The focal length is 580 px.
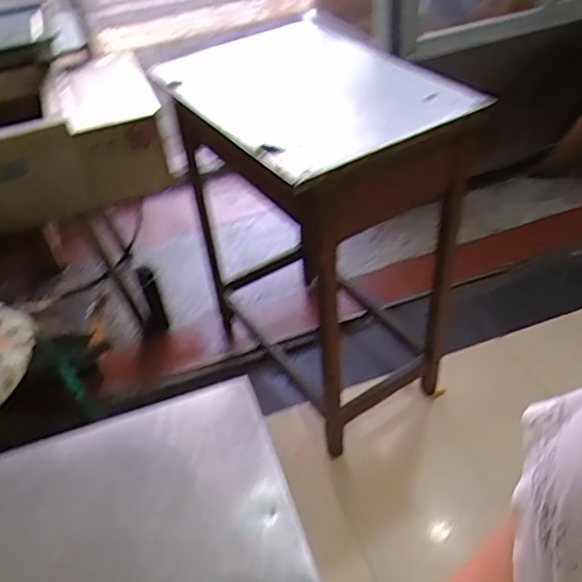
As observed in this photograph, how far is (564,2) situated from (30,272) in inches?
70.00

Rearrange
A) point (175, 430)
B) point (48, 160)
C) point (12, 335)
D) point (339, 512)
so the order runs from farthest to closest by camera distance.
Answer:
point (48, 160) → point (339, 512) → point (12, 335) → point (175, 430)

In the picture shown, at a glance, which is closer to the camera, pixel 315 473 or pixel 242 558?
pixel 242 558

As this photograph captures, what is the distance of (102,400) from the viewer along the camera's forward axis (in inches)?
64.10

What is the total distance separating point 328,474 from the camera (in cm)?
138.0

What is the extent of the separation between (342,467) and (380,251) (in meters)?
0.731

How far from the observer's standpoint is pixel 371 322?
166.0cm

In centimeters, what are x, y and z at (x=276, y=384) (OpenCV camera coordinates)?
(-4.0, 25.2, 156.0)

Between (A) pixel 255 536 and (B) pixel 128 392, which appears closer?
(A) pixel 255 536

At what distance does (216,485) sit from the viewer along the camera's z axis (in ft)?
2.265

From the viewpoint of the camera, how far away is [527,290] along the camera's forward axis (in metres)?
1.720

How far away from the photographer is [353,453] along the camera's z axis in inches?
55.70

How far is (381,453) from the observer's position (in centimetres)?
142.9

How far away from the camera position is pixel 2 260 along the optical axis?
6.152 feet

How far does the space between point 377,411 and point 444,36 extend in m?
0.991

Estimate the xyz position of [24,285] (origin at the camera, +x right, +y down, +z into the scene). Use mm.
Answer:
(-900, -18, 1959)

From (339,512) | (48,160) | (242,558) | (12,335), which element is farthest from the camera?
(48,160)

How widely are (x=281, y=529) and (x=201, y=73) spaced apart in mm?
1022

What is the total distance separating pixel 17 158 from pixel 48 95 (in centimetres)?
18.9

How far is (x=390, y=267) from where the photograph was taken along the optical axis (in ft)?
6.162

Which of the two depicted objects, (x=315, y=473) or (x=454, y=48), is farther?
(x=454, y=48)

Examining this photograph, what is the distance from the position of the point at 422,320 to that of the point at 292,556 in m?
1.196

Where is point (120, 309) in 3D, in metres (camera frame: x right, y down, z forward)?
(-0.503, 0.056, 1.713)
